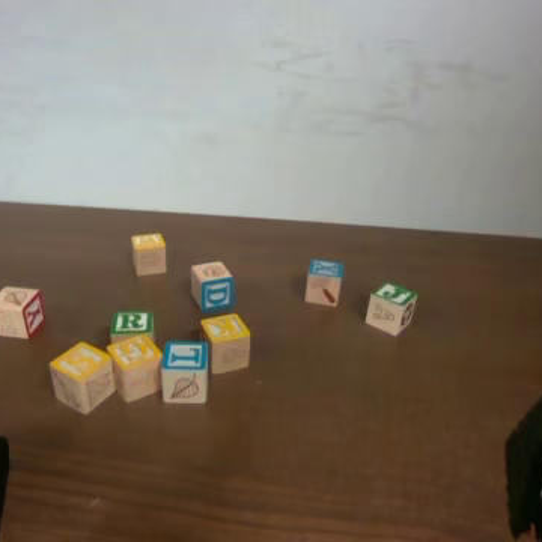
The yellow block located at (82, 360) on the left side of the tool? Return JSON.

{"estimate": true}

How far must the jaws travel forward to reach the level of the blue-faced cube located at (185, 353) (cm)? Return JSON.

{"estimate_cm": 21.5}

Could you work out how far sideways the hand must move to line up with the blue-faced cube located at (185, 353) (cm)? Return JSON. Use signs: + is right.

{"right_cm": -3.5}

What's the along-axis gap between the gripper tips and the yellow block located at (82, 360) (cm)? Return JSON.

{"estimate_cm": 20.4}

